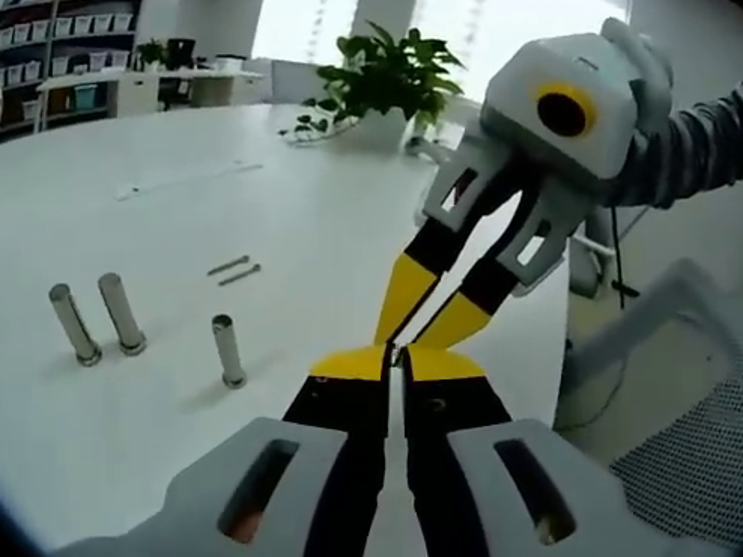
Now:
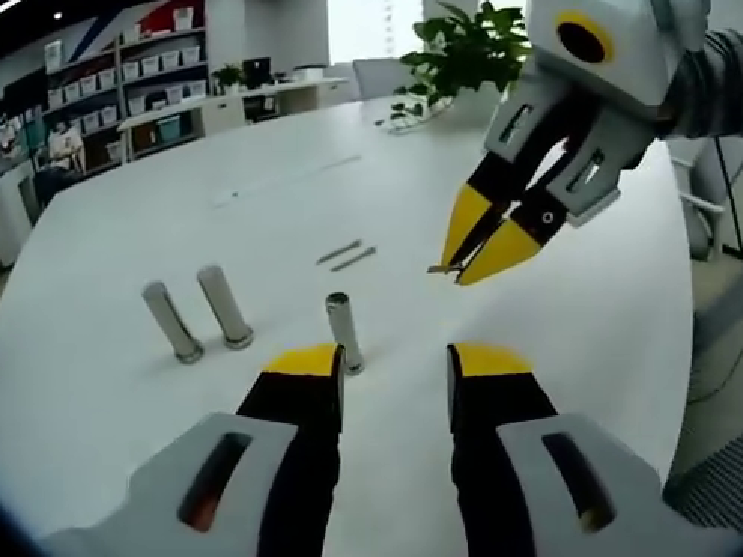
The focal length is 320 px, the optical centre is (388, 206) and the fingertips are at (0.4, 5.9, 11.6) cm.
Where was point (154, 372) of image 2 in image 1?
[57, 372]
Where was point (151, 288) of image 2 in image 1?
[56, 289]
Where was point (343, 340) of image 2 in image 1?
[226, 358]
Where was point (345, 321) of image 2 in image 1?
[228, 342]
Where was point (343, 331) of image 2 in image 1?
[226, 351]
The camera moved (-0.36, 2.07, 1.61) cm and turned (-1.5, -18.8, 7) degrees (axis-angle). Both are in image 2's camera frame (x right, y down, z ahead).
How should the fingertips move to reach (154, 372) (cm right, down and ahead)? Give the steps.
Same point in image 1: (57, 372)
Lens distortion: too large to triangulate
Depth: about 17.0 cm
Right of the camera: about -17.9 cm
Down from the camera: about 12.7 cm
Offset = (right, down, depth) - fingertips = (-17.9, 12.7, 17.0) - (0.4, 5.9, 11.6) = (-18.3, 6.8, 5.4) cm
Between the fingers? no
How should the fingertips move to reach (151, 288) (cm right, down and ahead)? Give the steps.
Same point in image 1: (56, 289)
Lens distortion: too large to triangulate
Depth: about 16.8 cm
Right of the camera: about -16.2 cm
Down from the camera: about 5.6 cm
Offset = (right, down, depth) - fingertips = (-16.2, 5.6, 16.8) - (0.4, 5.9, 11.6) = (-16.6, -0.3, 5.2) cm
Between the fingers? no
